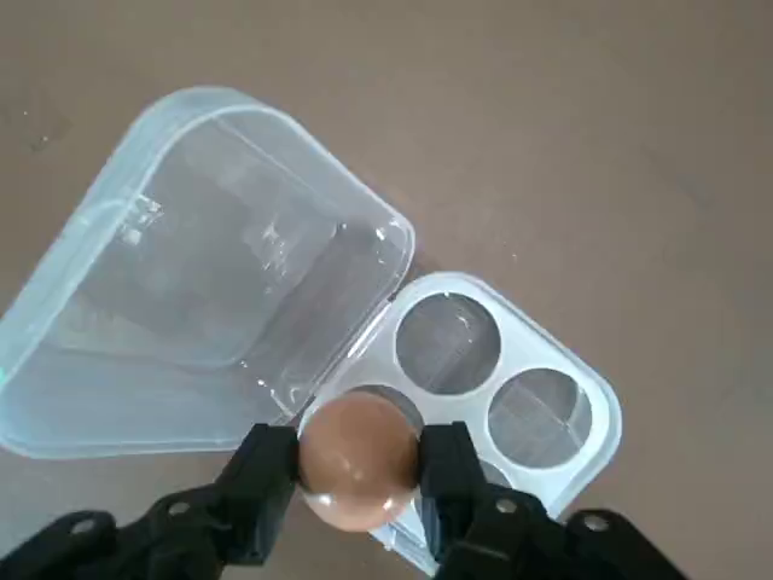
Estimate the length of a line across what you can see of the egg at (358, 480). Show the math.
Real span ≈ 3.9 cm
Opposite edges: (358, 392), (358, 532)
Apparent span = 532 - 392 = 140 px
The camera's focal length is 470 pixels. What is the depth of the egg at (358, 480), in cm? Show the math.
Distance from the camera = focal length * real span / apparent span = 470 * 3.9 / 140 = 13.1 cm
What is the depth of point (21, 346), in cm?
9.7
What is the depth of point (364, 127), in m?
0.21
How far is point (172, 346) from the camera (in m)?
0.15
